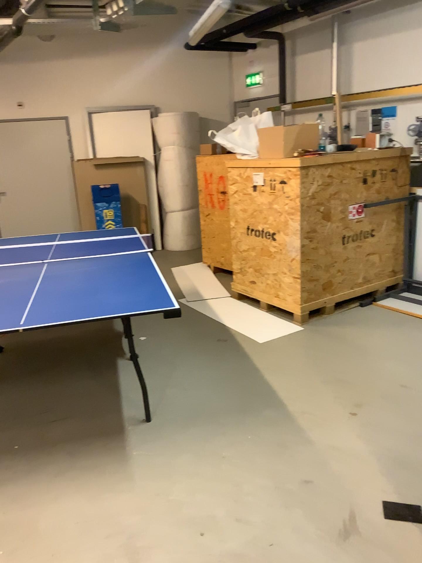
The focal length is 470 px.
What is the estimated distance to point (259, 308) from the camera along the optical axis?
4.42 meters

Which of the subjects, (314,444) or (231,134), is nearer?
(314,444)

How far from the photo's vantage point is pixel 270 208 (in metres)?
4.02

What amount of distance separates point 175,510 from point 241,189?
3002 millimetres

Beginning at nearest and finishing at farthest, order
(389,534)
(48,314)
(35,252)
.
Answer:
(389,534), (48,314), (35,252)

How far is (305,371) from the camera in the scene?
3.18 meters

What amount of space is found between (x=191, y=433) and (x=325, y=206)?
2254 millimetres

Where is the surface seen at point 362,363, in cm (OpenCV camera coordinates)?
(106, 61, 325)

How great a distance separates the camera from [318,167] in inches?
149

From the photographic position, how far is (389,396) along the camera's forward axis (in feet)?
9.20

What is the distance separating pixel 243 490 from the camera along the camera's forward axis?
212 cm

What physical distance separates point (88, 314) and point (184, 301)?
244 cm

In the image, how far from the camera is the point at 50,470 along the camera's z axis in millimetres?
2324

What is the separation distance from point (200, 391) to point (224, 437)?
52 centimetres

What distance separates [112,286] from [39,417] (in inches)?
36.0

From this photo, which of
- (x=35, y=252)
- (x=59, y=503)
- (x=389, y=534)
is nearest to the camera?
(x=389, y=534)

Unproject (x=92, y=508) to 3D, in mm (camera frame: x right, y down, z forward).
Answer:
(-522, 1031, 2068)

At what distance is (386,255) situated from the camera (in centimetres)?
451

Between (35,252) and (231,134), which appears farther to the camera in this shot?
(231,134)

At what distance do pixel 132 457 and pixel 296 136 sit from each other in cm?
272

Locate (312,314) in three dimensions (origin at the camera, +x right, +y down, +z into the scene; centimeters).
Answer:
(92, 35, 419)

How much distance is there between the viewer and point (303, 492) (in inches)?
82.0

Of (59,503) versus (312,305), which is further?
(312,305)
